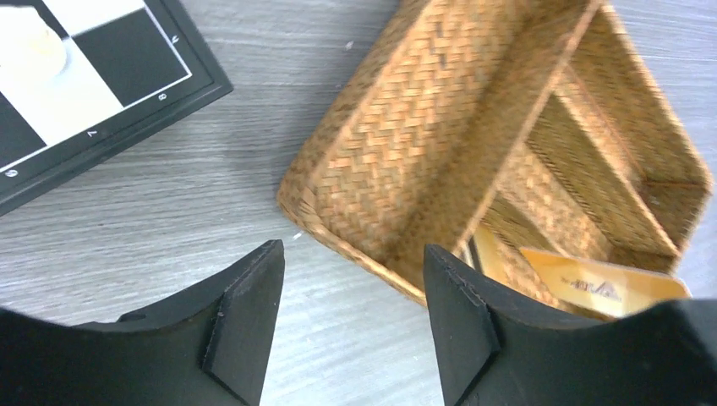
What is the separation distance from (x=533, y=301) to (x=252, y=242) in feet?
0.581

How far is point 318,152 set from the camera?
7.61 inches

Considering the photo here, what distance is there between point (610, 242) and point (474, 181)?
249 mm

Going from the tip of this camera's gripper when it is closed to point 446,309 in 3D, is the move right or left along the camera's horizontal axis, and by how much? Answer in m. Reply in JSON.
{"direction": "right", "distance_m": 0.029}

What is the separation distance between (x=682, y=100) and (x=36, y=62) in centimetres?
60.4

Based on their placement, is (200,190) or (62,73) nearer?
(62,73)

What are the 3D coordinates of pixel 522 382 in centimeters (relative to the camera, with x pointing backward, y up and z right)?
(-6.0, -3.0, 2.7)

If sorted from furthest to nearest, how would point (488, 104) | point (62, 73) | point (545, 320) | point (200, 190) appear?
point (488, 104) → point (200, 190) → point (62, 73) → point (545, 320)

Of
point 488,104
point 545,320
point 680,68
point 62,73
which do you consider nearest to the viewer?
point 545,320

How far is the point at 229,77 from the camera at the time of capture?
8.29 inches

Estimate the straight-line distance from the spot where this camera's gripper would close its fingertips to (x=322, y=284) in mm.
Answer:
110

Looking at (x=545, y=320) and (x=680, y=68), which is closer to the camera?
(x=545, y=320)

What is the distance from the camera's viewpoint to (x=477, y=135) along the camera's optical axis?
26.7 cm

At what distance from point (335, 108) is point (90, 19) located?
0.126 m

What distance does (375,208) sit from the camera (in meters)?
0.261

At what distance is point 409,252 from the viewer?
253 mm

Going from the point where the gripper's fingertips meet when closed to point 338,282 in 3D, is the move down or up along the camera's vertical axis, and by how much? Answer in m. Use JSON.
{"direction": "down", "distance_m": 0.036}

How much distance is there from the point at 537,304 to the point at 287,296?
184 mm

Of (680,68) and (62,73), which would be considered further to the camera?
(680,68)

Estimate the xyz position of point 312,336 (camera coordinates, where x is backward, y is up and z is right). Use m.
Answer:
(-0.252, -0.091, -0.032)

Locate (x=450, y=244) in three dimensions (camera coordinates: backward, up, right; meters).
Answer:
(-0.228, -0.025, 0.057)

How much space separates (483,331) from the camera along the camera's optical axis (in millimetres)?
77

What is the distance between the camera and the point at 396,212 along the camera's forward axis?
268mm

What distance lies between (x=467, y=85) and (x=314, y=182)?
0.171 metres

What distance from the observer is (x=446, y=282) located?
107 millimetres

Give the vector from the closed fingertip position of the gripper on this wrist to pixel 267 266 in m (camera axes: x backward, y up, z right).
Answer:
(0.029, -0.002, -0.027)

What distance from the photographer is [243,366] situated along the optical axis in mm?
96
